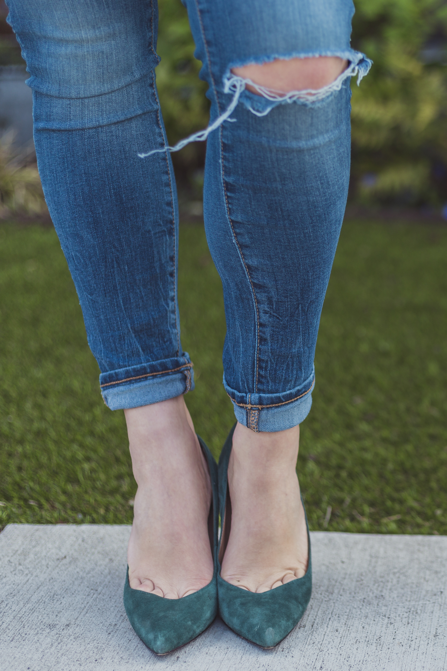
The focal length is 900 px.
Estimate how far from the lens the pair of pumps is. Answer in millimeters. Reply in plain English. The depth is 881 millimeters.
Camera-to-pointed toe pump at (255, 606) range (millimeters)? Reply in plain English. The depth is 856 millimeters.
please estimate depth for the rolled denim cuff at (147, 383)
Answer in millimeters. Reply in plain English. It's about 894 millimeters away.
Under 400 millimeters from the camera, the point at (228, 253)? no
the depth at the point at (241, 560) (millimeters)? Reply in plain English. 891 millimeters, roughly.
Compute the depth of the point at (65, 22) in camera coordinates. Answer in millimeters. Reply in plain English. Close to 808 millimeters.
How far off is the point at (248, 255) from whoever took this picture (millimeters)? Reply in plain English. 786 millimeters or so.
